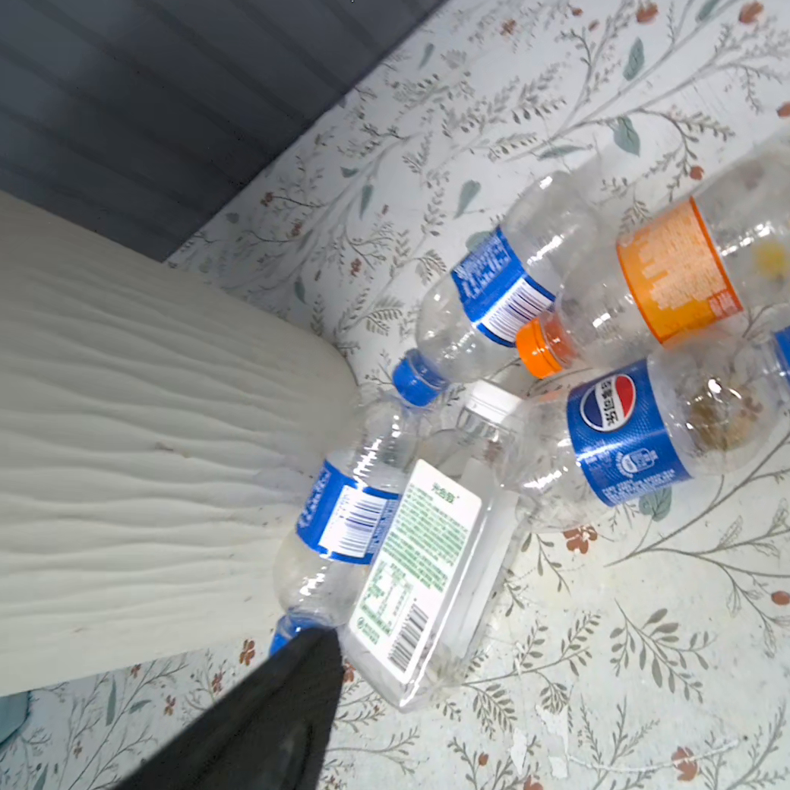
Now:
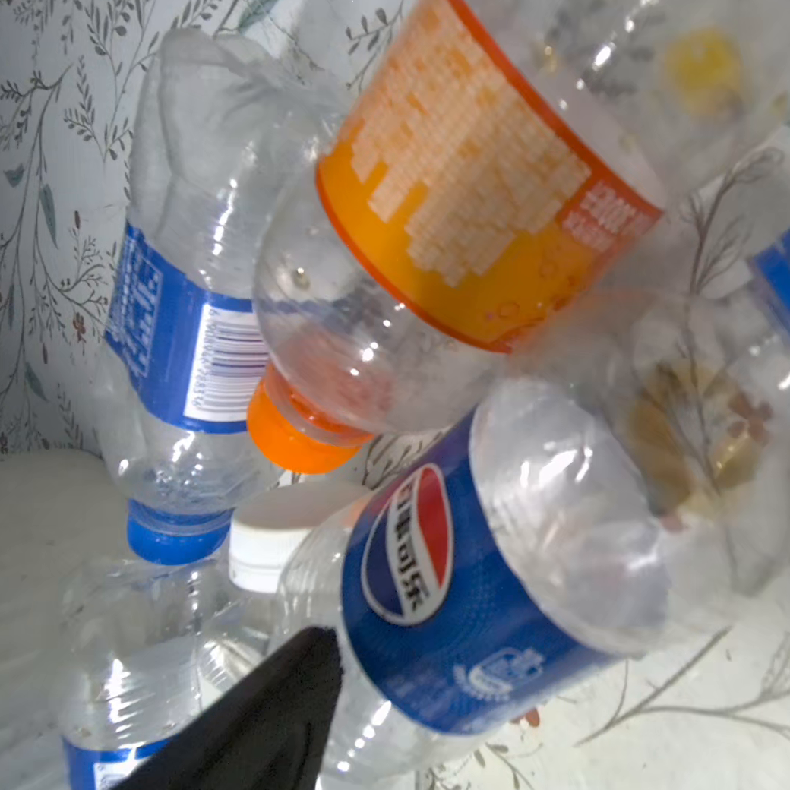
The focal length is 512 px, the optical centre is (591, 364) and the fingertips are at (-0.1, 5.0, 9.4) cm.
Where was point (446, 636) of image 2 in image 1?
[620, 438]
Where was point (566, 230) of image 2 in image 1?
[709, 304]
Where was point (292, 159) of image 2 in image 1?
[585, 234]
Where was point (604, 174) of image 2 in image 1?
[730, 289]
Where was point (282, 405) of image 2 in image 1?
[542, 333]
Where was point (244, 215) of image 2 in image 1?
[557, 250]
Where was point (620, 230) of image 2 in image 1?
[726, 310]
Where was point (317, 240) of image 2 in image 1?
[607, 274]
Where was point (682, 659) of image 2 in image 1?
[681, 523]
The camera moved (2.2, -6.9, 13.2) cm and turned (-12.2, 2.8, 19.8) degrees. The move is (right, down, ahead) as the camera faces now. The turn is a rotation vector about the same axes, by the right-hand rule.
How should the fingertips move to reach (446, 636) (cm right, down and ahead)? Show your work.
Match in image 1: (620, 438)
Lens distortion: small
Without the rotation = (620, 438) rotated by (12.2, -2.8, -19.8) degrees = (600, 321)
Parallax in y = 321 - 636 = -315 px
Pixels from centre = 321 - 364 = -43 px
Depth = (focal length × move down - pixels from centre × move ahead) / parallax = (512 × (-6.9) - (-43) × 13.2) / (-315) = (-3532.8 - (-567.6)) / (-315) = -2965.2 / (-315) = 9.4 cm
Right of the camera ≈ -2.7 cm
Down from the camera ≈ 4.7 cm
Offset = (right, down, depth) - fingertips = (-2.7, 4.7, 9.4) - (-0.1, 5.0, 9.4) = (-2.6, -0.3, 0.0) cm
Between the fingers? maybe
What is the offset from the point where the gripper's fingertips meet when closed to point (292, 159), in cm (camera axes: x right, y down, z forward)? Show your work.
Match in image 1: (585, 234)
Lens distortion: small
Without the rotation = (585, 234) rotated by (12.2, -2.8, -19.8) degrees = (492, 126)
Parallax in x = 492 - 292 = 200 px
Pixels from centre = 492 - 591 = -99 px
Depth = (focal length × move right - pixels from centre × move ahead) / parallax = (512 × 2.2 - (-99) × 13.2) / 200 = (1126.4 - (-1306.8)) / 200 = 2433.2 / 200 = 12.2 cm
Right of the camera ≈ -7.1 cm
Down from the camera ≈ -4.6 cm
Offset = (right, down, depth) - fingertips = (-7.1, -4.6, 12.2) - (-0.1, 5.0, 9.4) = (-7.0, -9.6, 2.8) cm
Between the fingers? no
